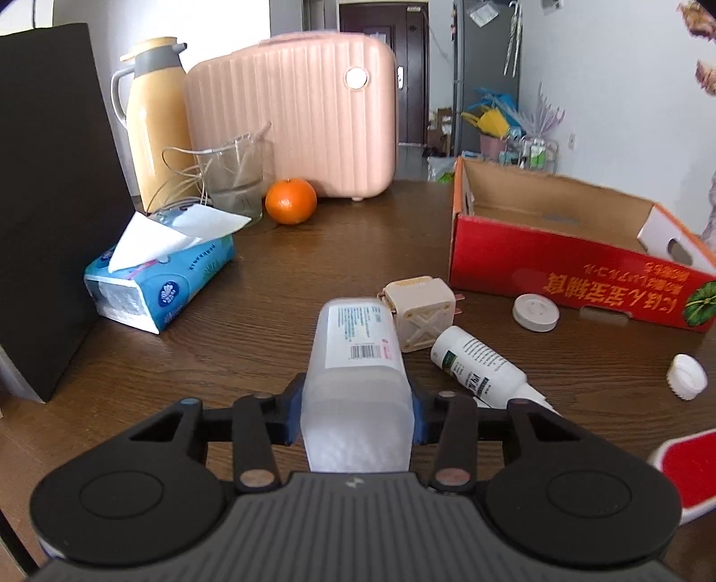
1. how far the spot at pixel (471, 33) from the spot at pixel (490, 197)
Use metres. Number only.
2.708
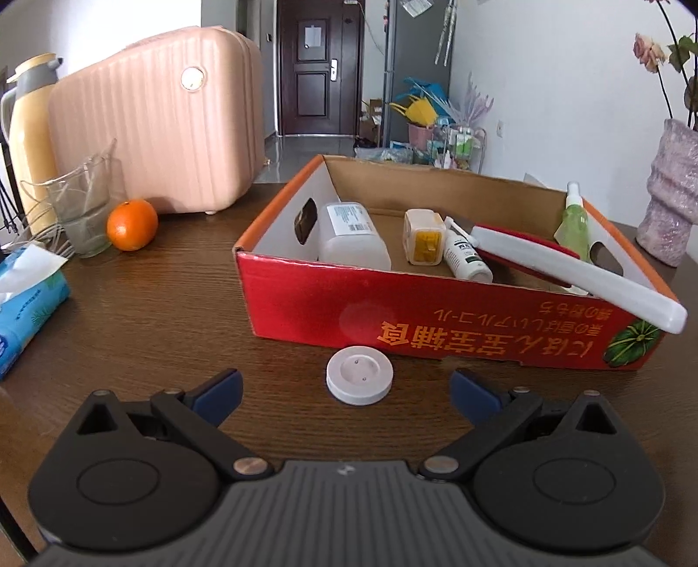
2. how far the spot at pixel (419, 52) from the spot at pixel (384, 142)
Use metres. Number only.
0.920
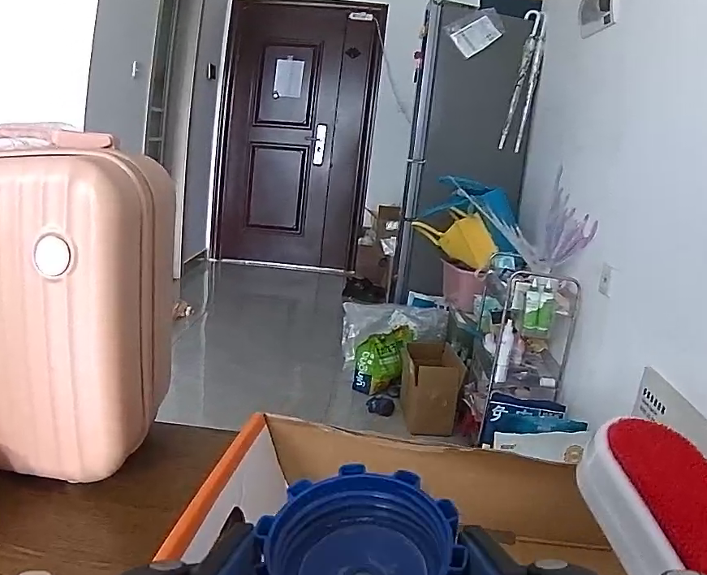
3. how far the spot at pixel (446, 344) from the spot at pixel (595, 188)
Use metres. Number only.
0.863
